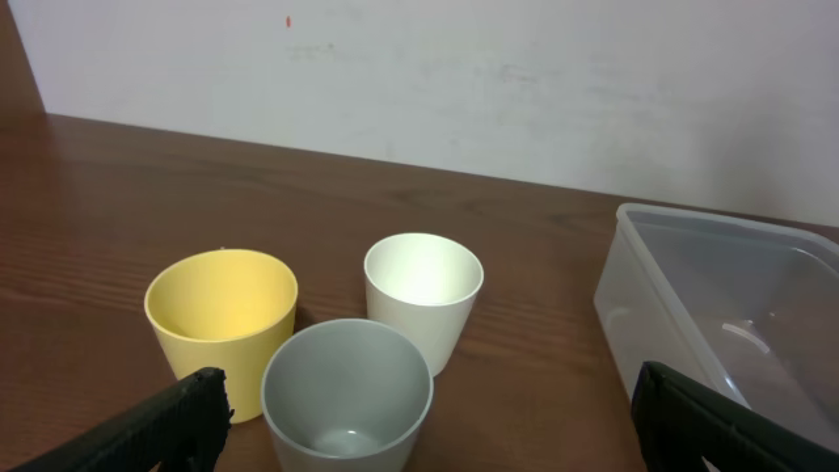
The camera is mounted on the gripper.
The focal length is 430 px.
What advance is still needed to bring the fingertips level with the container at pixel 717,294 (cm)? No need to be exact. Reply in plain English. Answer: The along-axis distance from the fingertips to the container at pixel 717,294 works out to 25 cm.
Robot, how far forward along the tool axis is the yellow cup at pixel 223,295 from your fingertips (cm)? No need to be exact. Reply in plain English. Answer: Moving straight along its axis, the tool tip reaches the level of the yellow cup at pixel 223,295 after 15 cm.
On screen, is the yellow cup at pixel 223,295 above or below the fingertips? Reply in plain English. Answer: In the picture, the yellow cup at pixel 223,295 is above the fingertips.
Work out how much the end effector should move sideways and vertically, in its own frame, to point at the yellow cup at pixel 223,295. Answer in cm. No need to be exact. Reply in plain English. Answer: The alignment correction needed for the yellow cup at pixel 223,295 in the tool frame is 13 cm left and 8 cm down.
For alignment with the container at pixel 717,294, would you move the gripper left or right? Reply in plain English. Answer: To center on the container at pixel 717,294, the arm must translate right.
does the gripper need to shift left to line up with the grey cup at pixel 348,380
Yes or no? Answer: yes
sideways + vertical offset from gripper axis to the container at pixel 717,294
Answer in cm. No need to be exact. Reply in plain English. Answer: The in-plane displacement from the gripper axis to the container at pixel 717,294 amounts to 27 cm right and 14 cm down.
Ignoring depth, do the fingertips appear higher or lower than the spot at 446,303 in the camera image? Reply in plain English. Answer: The fingertips are lower in the camera image.
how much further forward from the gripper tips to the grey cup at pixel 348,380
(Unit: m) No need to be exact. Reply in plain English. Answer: Ignoring sideways offset, the grey cup at pixel 348,380 is ahead of the fingertips along the gripper's axis by 0.11 m.
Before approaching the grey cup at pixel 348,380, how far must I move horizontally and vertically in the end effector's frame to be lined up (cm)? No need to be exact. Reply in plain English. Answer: The in-plane displacement from the gripper axis to the grey cup at pixel 348,380 amounts to 4 cm left and 11 cm down.
